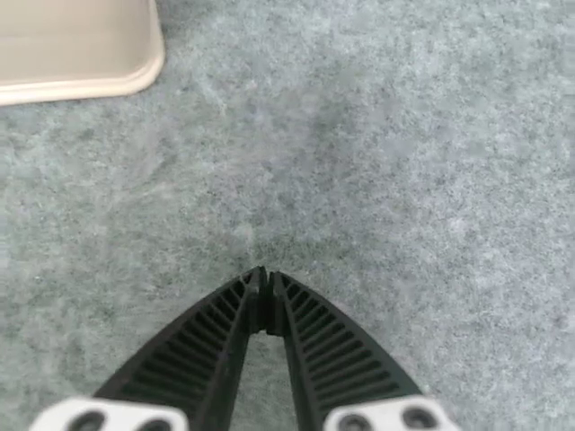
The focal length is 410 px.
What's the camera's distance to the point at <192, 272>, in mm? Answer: 141 mm
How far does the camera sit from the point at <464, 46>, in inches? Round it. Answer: 7 in
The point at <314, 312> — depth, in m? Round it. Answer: 0.10 m
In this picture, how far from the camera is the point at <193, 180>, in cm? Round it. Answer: 15 cm
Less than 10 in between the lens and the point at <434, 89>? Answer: yes
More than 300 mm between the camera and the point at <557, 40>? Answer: no
